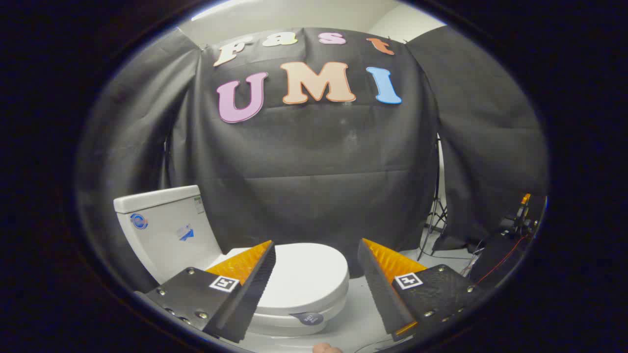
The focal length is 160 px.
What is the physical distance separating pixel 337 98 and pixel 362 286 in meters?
1.09

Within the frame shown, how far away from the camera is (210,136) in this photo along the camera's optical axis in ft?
2.24

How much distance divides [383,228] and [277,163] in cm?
62.8

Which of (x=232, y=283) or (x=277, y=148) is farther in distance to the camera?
(x=277, y=148)

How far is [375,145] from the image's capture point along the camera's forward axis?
71.2 centimetres

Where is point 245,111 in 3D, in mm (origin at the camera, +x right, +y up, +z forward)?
(-379, 428, 694)

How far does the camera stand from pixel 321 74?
684mm

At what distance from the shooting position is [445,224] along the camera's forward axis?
2.352 ft

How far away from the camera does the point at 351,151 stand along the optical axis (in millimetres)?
713

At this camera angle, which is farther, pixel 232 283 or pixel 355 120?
pixel 355 120

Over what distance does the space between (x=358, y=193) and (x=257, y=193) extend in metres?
0.47

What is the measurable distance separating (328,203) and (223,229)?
0.57 meters

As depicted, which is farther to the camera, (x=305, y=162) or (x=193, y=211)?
(x=305, y=162)

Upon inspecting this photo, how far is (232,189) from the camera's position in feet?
2.33

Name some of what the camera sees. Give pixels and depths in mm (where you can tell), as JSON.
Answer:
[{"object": "light stand", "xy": [436, 216], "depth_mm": 830}, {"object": "small dark round tag", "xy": [308, 318]}]

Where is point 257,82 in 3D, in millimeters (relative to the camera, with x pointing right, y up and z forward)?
(-332, 637, 672)

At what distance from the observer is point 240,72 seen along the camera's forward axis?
0.66 meters

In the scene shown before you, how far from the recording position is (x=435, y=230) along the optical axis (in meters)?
0.84
